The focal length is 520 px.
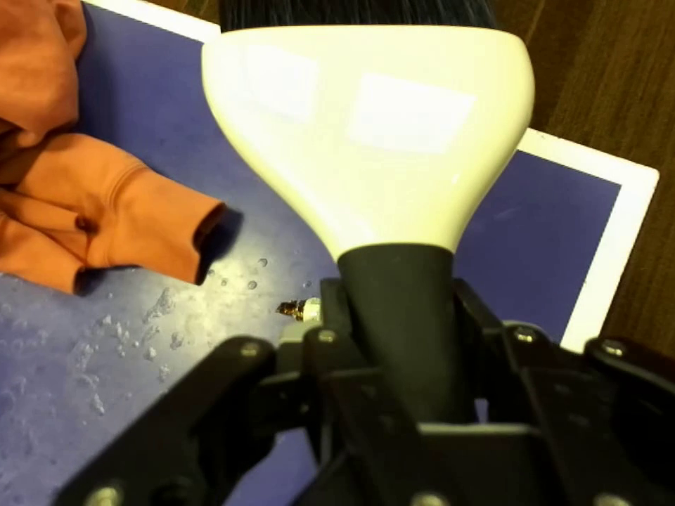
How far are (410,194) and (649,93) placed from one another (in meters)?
1.151

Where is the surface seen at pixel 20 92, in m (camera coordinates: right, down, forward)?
(-0.231, -0.117, 0.360)

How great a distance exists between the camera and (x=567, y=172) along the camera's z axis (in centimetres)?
38.6

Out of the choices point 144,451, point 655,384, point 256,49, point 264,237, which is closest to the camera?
point 144,451

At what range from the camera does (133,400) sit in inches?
15.26

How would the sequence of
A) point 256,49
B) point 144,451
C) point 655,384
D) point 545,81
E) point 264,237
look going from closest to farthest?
point 144,451 < point 655,384 < point 256,49 < point 264,237 < point 545,81

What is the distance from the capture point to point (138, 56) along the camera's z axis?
0.442m

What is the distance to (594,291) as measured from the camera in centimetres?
37.4

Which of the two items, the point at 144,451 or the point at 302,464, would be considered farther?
the point at 302,464

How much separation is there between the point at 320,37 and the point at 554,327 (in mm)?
285

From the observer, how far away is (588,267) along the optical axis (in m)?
0.377

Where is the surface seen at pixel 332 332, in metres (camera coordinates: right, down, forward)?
(-0.001, 0.020, 0.127)

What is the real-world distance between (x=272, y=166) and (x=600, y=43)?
3.846 feet

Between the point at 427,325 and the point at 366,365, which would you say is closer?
the point at 366,365

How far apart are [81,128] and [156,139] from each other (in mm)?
70

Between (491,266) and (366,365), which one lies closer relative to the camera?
(366,365)

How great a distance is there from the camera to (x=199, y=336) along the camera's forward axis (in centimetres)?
39.4

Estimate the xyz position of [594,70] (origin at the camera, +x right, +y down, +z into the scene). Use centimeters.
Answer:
(52.4, -37.5, 110.3)

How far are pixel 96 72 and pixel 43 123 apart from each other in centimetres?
9.5

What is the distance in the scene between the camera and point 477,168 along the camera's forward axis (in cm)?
16.8

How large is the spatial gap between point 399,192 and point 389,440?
94 mm

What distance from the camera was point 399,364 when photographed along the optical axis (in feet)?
0.463

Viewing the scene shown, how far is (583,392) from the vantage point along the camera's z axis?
0.333ft
